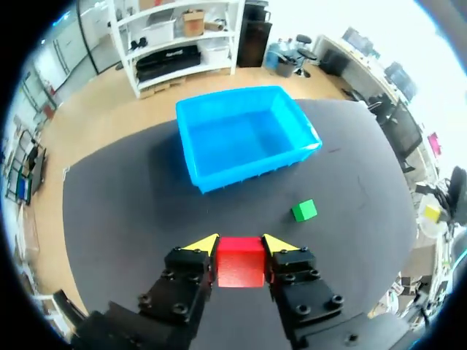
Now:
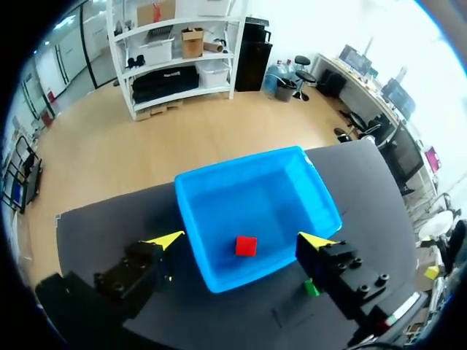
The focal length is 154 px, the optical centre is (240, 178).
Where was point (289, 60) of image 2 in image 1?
[290, 39]
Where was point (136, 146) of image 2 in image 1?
[141, 120]
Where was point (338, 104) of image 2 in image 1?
[340, 83]
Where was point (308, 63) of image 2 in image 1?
[309, 41]
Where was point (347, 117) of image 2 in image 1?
[349, 95]
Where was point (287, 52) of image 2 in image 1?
[289, 31]
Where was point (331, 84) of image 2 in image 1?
[333, 63]
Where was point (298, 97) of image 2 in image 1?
[299, 73]
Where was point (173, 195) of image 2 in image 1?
[175, 129]
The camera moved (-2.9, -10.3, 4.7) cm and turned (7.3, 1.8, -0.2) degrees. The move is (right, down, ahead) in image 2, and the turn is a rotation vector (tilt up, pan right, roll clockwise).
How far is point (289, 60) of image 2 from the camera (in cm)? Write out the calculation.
Same point in image 1: (290, 39)
Lens distortion: too large to triangulate
Depth by eye ≈ 152.6 cm
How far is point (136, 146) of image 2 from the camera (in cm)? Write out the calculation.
Same point in image 1: (141, 120)
Lens distortion: too large to triangulate
Depth by eye ≈ 110.5 cm
